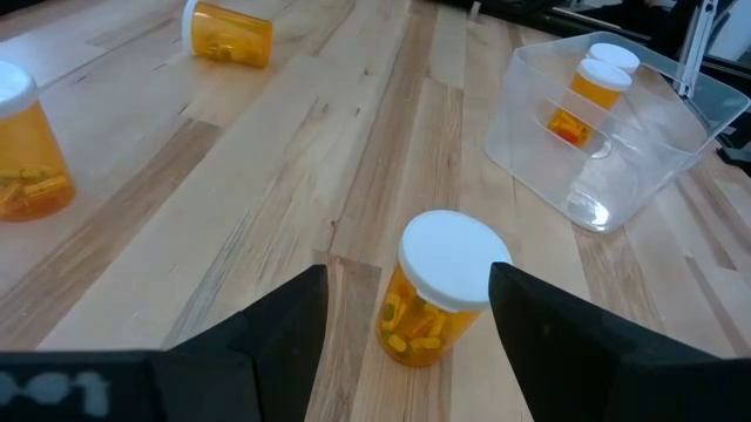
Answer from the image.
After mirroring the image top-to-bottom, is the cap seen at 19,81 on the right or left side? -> Left.
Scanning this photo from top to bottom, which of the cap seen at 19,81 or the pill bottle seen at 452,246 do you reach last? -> The pill bottle.
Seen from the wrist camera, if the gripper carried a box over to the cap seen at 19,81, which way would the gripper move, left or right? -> Left.
